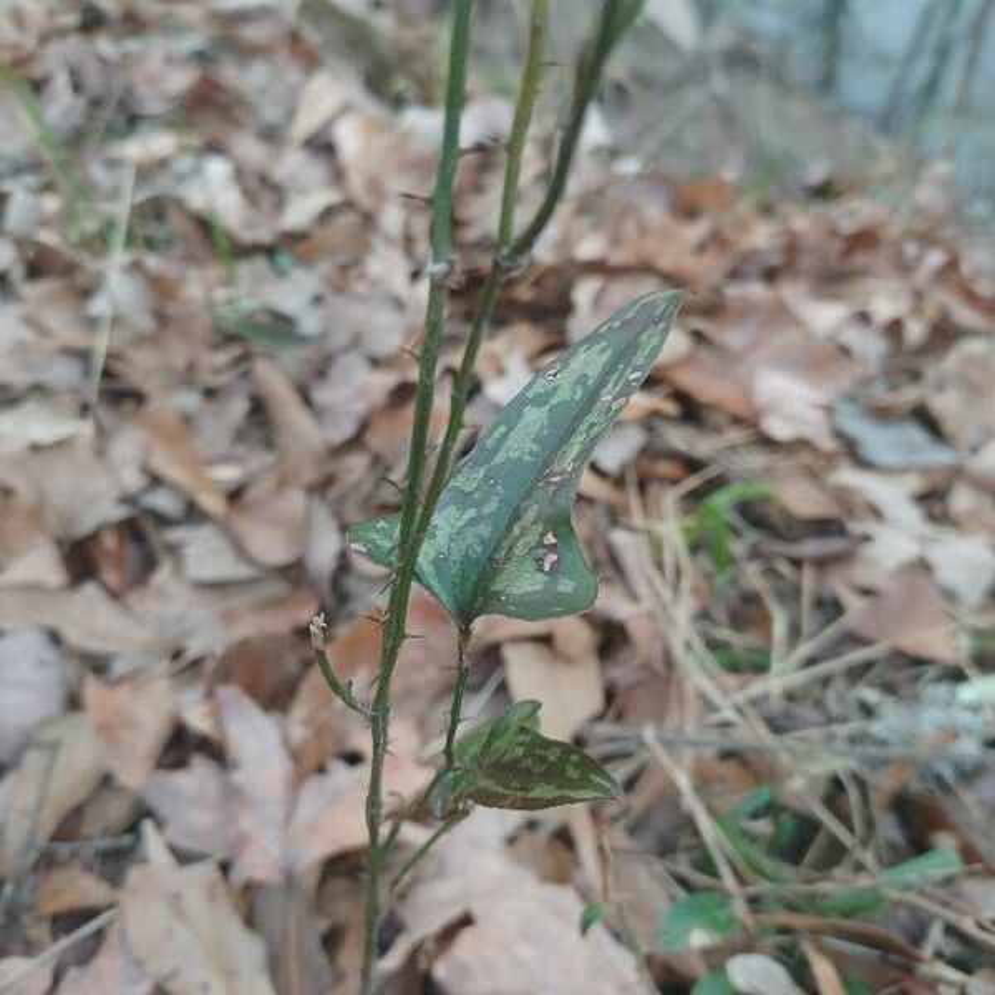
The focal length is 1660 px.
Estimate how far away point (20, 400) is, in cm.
58.0
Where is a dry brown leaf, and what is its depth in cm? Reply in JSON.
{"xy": [256, 785], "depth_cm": 47.7}
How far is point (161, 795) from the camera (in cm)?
47.6
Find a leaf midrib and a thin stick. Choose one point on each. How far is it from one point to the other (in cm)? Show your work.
Leaf midrib: pixel (538, 471), depth ≈ 33.7 cm
Thin stick: pixel (110, 289), depth ≈ 63.3 cm
Difference in the image plane ≈ 17.3 cm
Depth difference = 63.3 - 33.7 = 29.6 cm
Straight-line distance = √(difference in the image plane² + depth difference²) = √(17.3² + 29.6²) = 34.3 cm
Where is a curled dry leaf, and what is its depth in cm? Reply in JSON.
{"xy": [291, 425], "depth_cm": 59.3}
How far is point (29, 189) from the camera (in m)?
0.69
